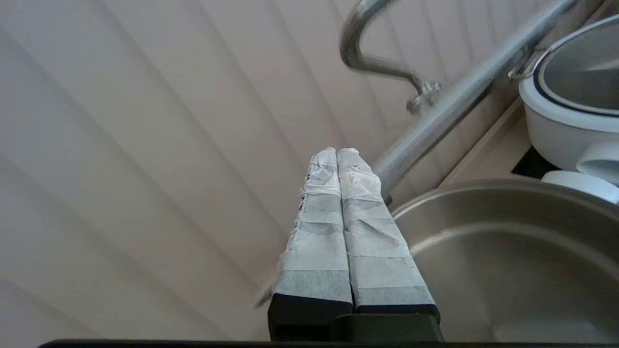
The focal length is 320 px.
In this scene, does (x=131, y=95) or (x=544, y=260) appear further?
(x=544, y=260)

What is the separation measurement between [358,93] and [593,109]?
31.0 cm

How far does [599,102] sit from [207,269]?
61.5 centimetres

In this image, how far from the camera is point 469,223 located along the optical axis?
0.425m

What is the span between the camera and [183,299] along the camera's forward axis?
39.5 centimetres

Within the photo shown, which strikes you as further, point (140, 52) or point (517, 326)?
point (517, 326)

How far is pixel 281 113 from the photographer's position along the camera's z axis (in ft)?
1.285

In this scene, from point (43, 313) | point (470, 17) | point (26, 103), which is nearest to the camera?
point (26, 103)

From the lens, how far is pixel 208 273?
0.406 metres

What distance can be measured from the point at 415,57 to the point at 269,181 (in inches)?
11.44

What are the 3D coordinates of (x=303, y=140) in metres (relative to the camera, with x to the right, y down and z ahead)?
(-0.009, -0.050, 0.427)

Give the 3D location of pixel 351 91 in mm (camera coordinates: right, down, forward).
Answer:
(57, -121, 438)

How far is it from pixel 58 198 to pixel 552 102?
621 millimetres

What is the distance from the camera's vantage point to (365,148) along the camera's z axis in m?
0.496

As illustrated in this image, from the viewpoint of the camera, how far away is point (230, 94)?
1.133ft

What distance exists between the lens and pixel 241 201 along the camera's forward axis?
40.2 centimetres

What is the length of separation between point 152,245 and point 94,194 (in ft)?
0.277

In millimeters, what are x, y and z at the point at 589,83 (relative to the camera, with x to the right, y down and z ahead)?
(448, -152, 503)

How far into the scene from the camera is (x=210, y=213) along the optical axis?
15.08 inches

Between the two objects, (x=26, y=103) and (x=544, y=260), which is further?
(x=544, y=260)

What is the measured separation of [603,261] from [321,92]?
1.189ft

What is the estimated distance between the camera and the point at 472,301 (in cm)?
40.1

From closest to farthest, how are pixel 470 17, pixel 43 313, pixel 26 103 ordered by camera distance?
pixel 26 103
pixel 43 313
pixel 470 17
